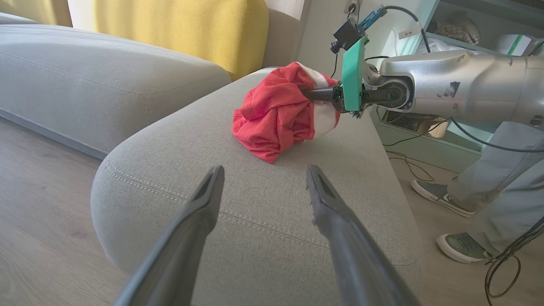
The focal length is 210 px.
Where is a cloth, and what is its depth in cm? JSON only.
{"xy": [278, 119], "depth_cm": 31.6}
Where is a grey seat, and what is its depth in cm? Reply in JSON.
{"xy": [267, 264], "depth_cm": 26.9}
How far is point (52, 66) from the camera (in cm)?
59.4
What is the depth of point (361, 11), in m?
1.32
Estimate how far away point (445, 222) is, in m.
0.88
